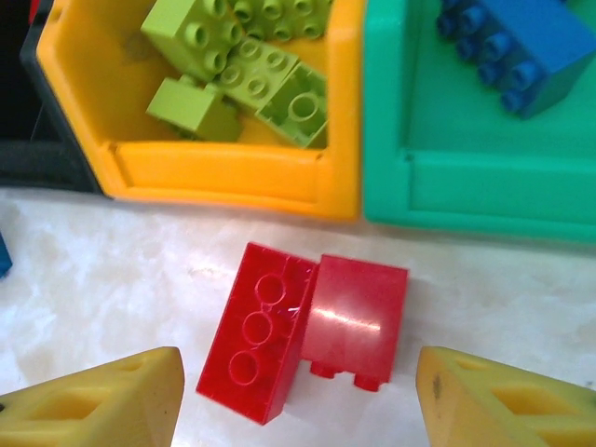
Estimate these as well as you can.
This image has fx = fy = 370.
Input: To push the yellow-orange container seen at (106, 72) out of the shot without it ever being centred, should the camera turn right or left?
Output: right
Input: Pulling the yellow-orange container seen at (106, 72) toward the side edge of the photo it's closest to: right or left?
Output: left
